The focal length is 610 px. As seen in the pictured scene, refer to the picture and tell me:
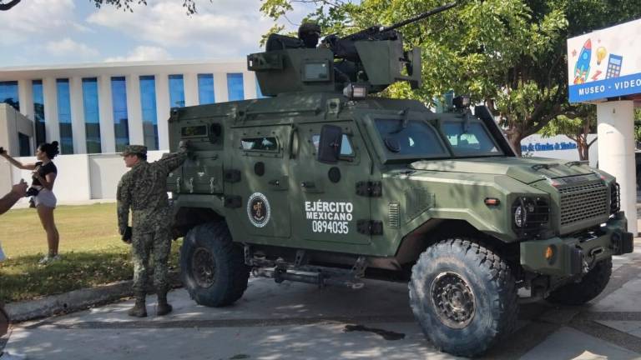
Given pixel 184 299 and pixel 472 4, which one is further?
pixel 472 4

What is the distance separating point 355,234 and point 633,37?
666 cm

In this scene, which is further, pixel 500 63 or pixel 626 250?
pixel 500 63

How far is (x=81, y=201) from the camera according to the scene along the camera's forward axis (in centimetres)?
3453

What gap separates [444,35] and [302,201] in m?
6.35

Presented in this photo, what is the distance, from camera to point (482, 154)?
593 cm

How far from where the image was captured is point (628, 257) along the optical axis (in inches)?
336

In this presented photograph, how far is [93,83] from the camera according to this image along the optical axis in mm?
41625

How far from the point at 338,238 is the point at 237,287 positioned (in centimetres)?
154

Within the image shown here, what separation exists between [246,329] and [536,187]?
2867 millimetres

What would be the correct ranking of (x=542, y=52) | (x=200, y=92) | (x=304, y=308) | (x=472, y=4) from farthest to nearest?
1. (x=200, y=92)
2. (x=542, y=52)
3. (x=472, y=4)
4. (x=304, y=308)

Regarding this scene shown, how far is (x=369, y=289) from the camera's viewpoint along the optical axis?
23.6 feet

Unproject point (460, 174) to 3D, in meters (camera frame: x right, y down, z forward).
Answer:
(1.08, -0.04, 4.77)

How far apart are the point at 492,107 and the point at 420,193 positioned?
11.7 meters

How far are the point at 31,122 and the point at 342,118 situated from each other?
4088 cm

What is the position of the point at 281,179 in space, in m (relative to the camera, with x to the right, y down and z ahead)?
(-0.37, 0.00, 5.81)

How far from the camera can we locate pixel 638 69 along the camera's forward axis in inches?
371

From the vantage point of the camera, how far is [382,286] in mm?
7301

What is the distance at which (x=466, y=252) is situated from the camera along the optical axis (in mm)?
4633

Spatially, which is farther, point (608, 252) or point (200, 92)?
point (200, 92)

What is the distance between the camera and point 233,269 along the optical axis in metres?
6.33

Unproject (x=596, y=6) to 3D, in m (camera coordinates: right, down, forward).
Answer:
(6.29, -3.97, 14.02)

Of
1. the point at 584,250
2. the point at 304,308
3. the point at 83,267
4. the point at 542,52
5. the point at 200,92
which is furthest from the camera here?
the point at 200,92
